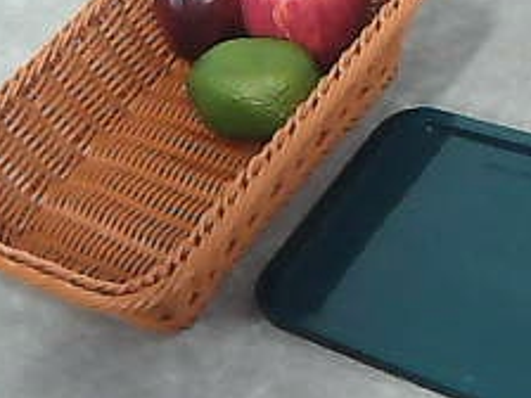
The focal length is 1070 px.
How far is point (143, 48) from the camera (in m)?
0.657
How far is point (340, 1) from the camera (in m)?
0.580
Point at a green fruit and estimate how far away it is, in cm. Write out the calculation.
Position in the image: (247, 84)
Opposite edges: (207, 124), (287, 43)
Size in pixels = √((287 − 207)² + (124 − 43)²) = 114 px
Actual size ≈ 6.2 cm
Depth = focal length × actual size ÷ size in pixels = 1070 × 6.2 ÷ 114 = 58.2 cm
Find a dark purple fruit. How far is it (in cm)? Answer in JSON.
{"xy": [200, 13], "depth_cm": 61.3}
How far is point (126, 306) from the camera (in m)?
0.489
